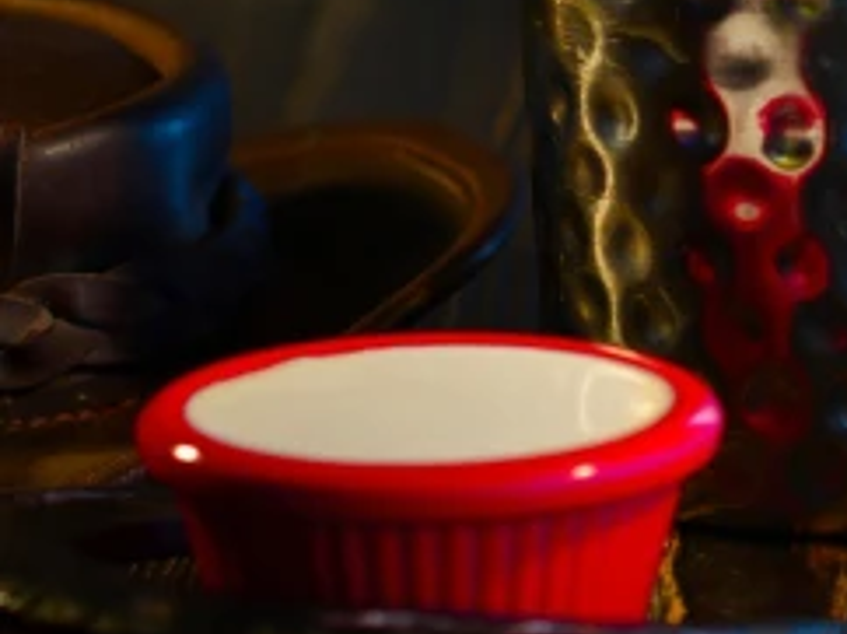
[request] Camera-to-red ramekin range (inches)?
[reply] About 21.7 inches
